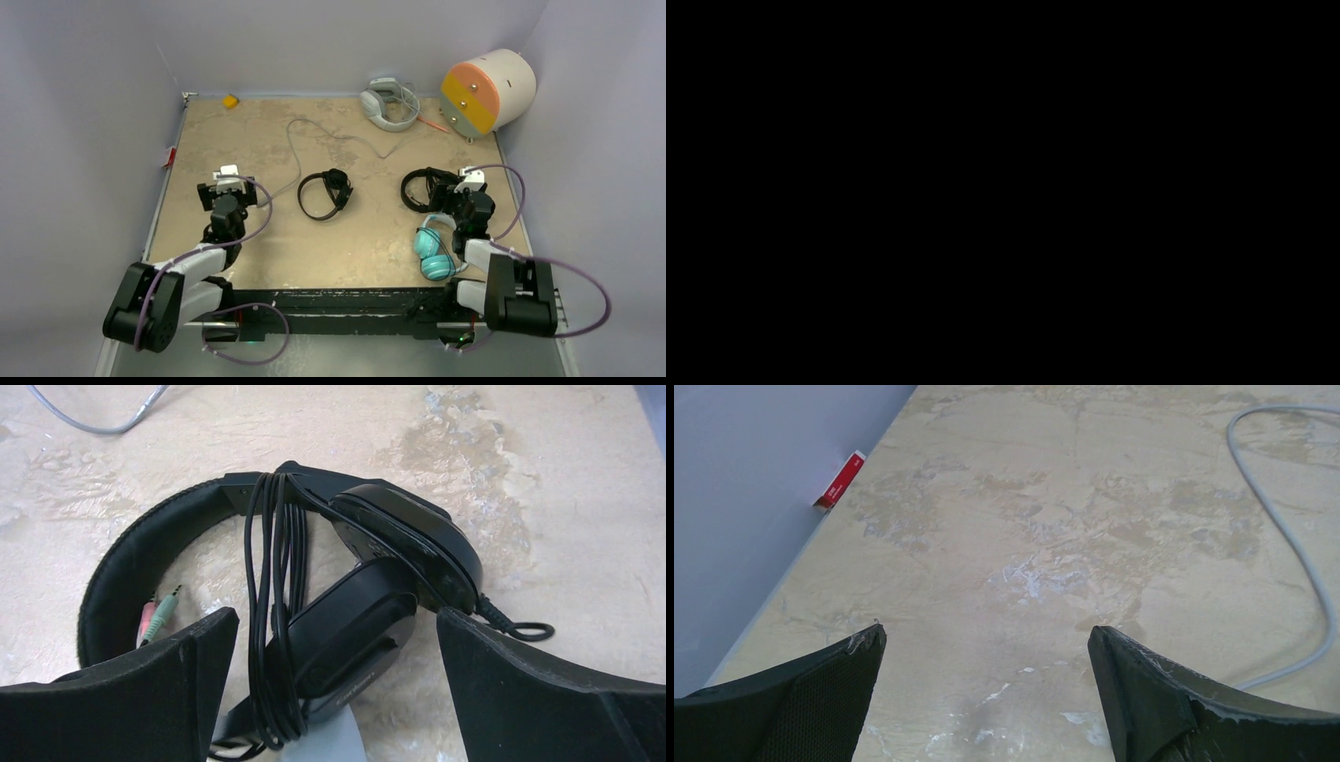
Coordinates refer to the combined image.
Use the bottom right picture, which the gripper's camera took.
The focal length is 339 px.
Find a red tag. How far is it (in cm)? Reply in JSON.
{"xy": [840, 480], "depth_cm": 36.4}
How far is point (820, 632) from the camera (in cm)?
26.9
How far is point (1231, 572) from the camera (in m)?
0.252
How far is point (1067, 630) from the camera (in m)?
0.244
